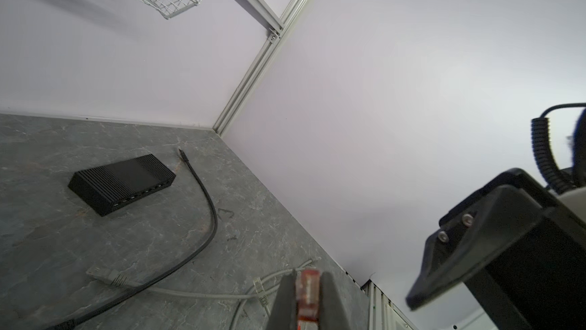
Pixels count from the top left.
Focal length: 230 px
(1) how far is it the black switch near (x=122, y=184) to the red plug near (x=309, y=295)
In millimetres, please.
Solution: ~404 mm.
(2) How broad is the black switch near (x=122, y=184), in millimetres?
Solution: ~72 mm.
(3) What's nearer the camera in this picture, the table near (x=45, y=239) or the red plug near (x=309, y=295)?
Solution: The red plug.
